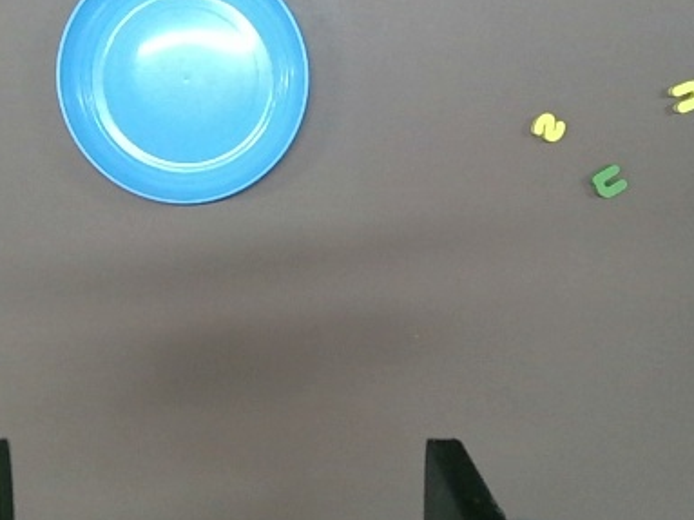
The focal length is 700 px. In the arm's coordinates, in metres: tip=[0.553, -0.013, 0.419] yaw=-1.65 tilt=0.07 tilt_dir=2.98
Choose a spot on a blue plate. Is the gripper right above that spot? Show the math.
Blue plate: at (180, 55)
Where the gripper would land: (255, 184)
Offset right in the image ~ -0.060 m
Offset up in the image ~ 0.107 m
Image right, in the arm's axes = (cos(yaw), sin(yaw)) = (cos(-1.65), sin(-1.65)) = (-0.079, -0.997)
Image up, in the arm's axes = (-sin(yaw), cos(yaw)) = (0.997, -0.079)
Move = offset right * image right + offset up * image up = -0.060 * (-0.079, -0.997) + 0.107 * (0.997, -0.079) = (0.111, 0.051) m
New position = tip + move = (0.553, -0.013) + (0.111, 0.051) = (0.664, 0.038) m
Distance to move = sqrt(0.111**2 + 0.051**2) = 0.122 m
Lined up (within 0.02 m)? 0.122 >= 0.02, so no
